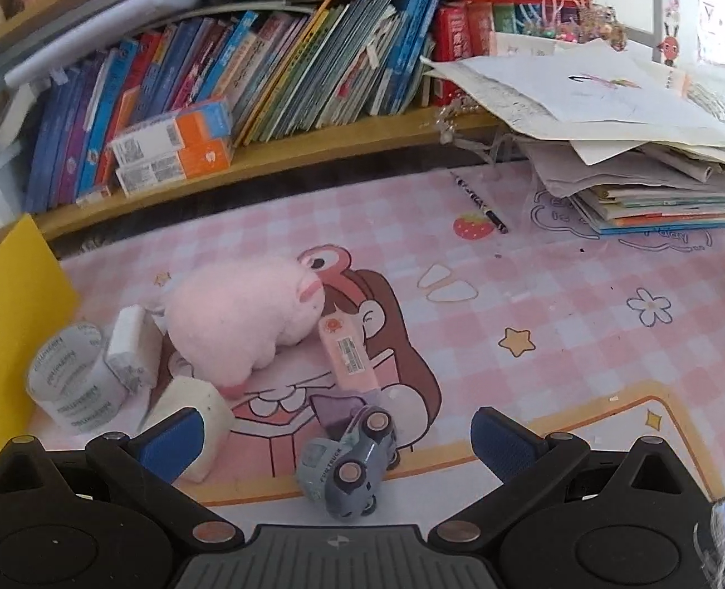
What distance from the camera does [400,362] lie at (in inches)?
10.96

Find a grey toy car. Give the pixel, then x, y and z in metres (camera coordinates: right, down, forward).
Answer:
[349,465], at (-0.005, 0.080, 0.183)

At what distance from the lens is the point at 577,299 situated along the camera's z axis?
0.298 meters

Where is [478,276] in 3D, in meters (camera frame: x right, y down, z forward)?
(0.095, -0.015, 0.331)

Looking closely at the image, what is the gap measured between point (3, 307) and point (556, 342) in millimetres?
453

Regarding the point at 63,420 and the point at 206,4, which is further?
the point at 206,4

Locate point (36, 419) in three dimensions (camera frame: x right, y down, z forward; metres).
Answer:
(-0.285, 0.108, 0.269)

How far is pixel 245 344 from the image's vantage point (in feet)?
0.829

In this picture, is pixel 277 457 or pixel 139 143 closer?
pixel 277 457

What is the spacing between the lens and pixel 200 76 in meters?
0.436

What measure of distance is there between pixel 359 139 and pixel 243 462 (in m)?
0.384

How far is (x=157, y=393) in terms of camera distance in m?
0.282

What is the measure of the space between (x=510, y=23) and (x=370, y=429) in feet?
1.957

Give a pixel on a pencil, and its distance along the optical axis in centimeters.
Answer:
(479, 202), 40.5 centimeters

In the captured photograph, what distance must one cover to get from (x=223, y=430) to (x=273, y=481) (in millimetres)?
47

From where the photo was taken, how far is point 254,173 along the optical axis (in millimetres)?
471

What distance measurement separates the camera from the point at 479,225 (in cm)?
38.3

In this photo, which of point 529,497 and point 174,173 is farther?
point 174,173

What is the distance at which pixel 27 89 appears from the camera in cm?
34.8
